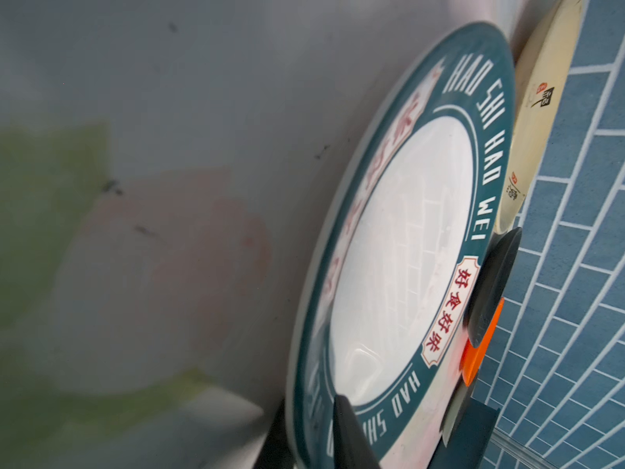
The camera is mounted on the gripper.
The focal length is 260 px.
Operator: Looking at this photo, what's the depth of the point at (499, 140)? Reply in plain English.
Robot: Along the camera's viewing axis, the point at (499, 140) is 5.7 in out.
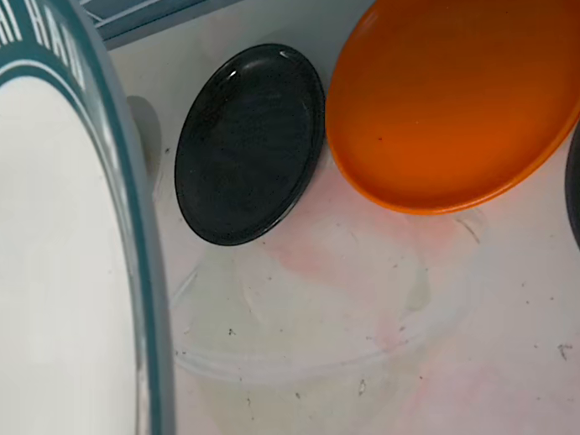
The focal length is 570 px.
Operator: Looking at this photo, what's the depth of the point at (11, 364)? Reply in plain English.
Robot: Along the camera's viewing axis, the point at (11, 364) is 6.0 in out.
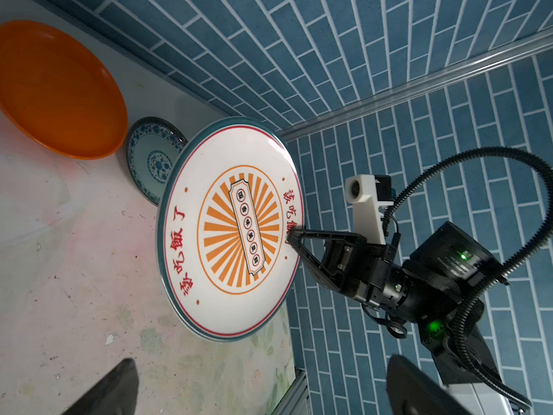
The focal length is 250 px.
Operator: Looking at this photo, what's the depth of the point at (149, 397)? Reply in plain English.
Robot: Along the camera's viewing axis, the point at (149, 397) is 13.5 in out.
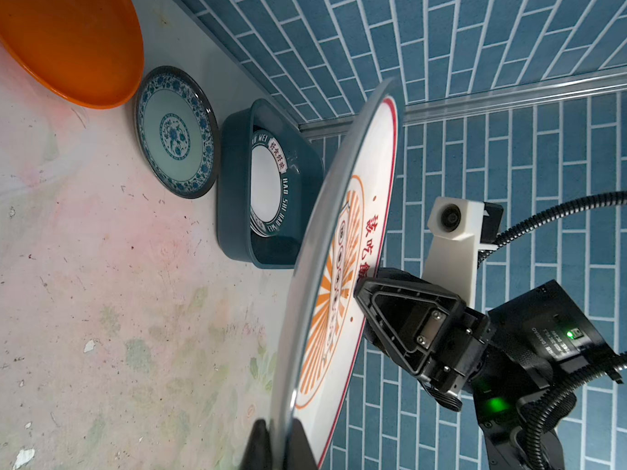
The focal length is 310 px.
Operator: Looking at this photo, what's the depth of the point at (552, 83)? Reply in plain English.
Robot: Along the camera's viewing axis, the point at (552, 83) is 26.9 in out.
